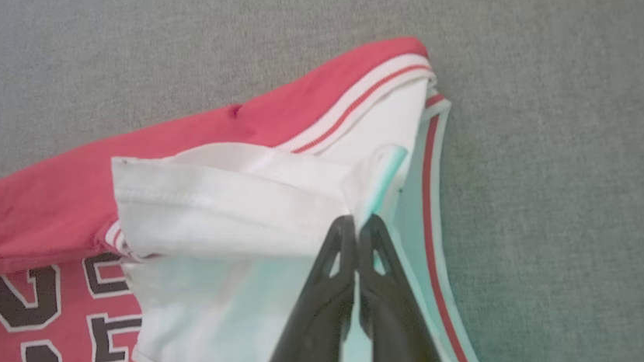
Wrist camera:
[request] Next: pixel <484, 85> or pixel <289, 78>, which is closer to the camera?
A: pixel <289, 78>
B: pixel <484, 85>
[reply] B: pixel <484, 85>
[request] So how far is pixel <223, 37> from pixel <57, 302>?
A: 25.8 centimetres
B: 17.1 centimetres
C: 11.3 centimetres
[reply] B: 17.1 centimetres
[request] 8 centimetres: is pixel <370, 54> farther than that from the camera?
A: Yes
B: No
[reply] A: Yes
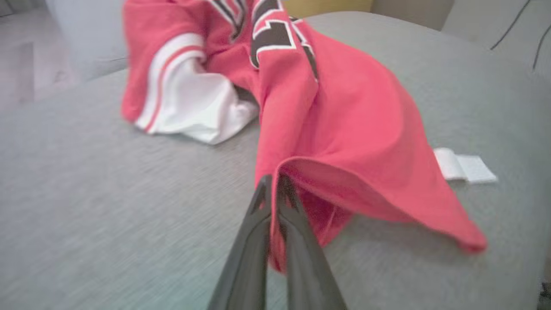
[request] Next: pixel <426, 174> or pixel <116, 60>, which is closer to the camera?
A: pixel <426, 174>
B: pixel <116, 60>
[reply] A: pixel <426, 174>
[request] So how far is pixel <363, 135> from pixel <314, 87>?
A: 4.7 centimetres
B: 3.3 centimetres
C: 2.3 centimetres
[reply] A: 4.7 centimetres
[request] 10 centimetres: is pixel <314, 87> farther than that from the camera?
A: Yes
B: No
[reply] A: Yes
